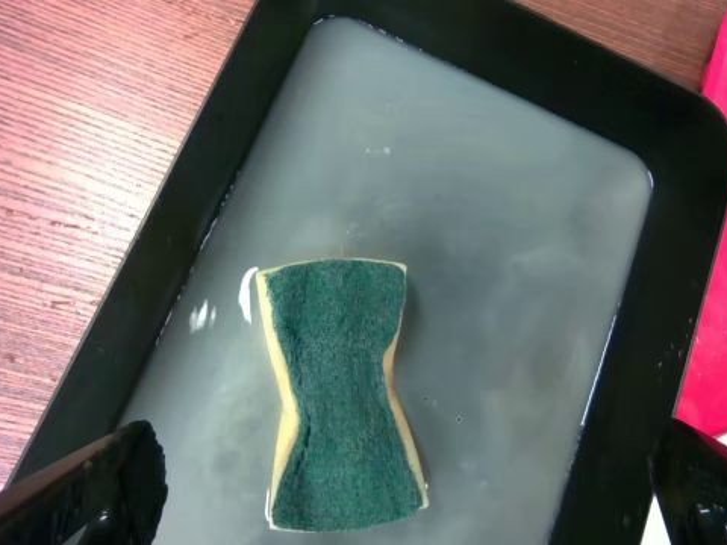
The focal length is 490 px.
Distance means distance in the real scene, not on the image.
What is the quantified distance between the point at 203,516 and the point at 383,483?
0.231 ft

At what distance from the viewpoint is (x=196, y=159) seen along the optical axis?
0.167 m

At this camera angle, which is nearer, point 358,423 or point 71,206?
point 358,423

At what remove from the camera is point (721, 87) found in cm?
22.6

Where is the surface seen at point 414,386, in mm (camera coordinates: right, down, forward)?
(20, 46, 195)

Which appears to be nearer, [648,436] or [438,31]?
[648,436]

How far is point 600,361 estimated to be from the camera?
0.661ft

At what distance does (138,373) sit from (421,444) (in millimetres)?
109

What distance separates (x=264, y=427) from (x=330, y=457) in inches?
1.50

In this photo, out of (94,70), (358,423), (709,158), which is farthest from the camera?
(94,70)

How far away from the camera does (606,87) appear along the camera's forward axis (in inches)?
7.54

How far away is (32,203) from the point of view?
0.195 meters

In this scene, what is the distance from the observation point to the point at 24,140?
0.198 meters

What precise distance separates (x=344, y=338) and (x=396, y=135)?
0.303 ft

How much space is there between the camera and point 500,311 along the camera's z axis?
0.661 ft

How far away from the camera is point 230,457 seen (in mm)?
186

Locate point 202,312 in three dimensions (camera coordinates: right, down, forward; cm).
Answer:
(-6.1, 1.5, 19.2)

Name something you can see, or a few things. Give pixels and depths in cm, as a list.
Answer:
- green-topped sponge [340, 395]: 16.5 cm
- dark grey tray [680, 273]: 18.1 cm
